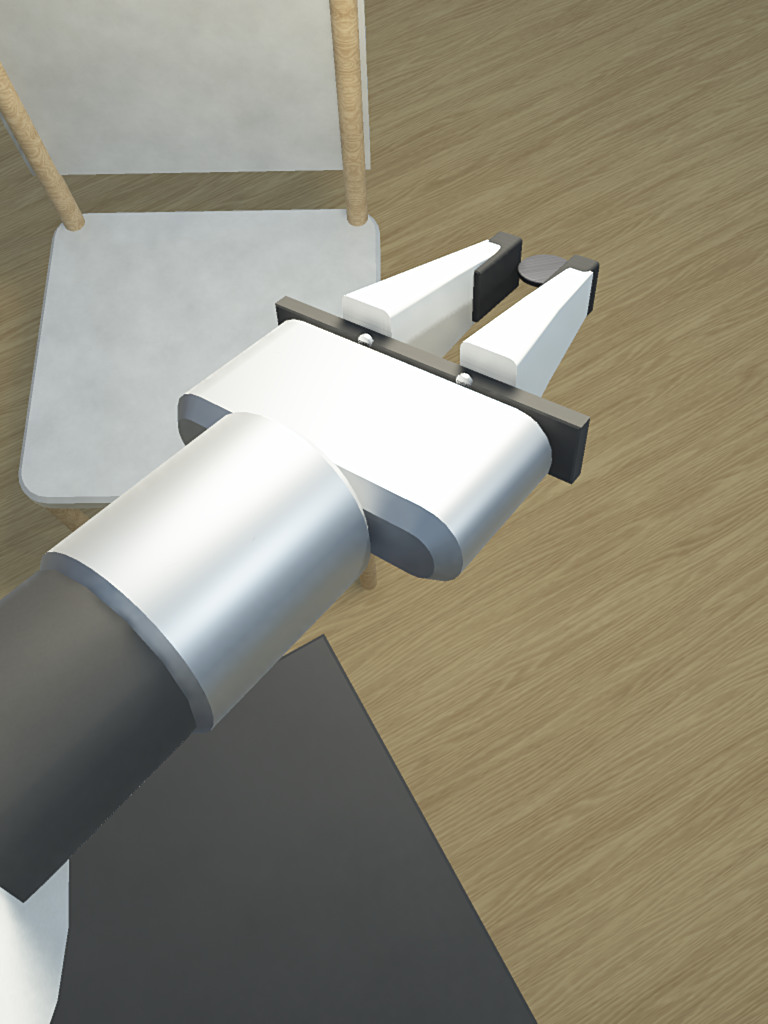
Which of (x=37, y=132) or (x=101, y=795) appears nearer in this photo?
(x=101, y=795)

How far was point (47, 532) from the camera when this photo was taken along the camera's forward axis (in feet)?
4.911

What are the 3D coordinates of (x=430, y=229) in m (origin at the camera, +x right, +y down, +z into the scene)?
(0.092, -0.557, 1.699)

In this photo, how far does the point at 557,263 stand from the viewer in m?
0.292

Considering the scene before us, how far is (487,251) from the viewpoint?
0.281m

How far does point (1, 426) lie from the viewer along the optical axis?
1.567m

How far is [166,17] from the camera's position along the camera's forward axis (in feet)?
2.831

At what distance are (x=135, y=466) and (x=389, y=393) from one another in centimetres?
86.2

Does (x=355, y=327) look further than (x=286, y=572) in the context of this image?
Yes

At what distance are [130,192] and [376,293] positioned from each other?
5.495ft

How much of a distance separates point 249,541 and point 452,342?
5.07 inches

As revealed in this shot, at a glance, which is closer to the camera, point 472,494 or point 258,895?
point 472,494

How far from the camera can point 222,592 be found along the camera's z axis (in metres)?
0.177

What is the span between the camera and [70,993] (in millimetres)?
472

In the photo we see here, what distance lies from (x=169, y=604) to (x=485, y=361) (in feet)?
0.365

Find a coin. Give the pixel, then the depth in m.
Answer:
(539,268), 0.291 m

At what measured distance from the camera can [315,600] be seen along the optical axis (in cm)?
19.7

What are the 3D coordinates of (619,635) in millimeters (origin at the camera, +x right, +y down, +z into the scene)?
(388, 204, 1422)
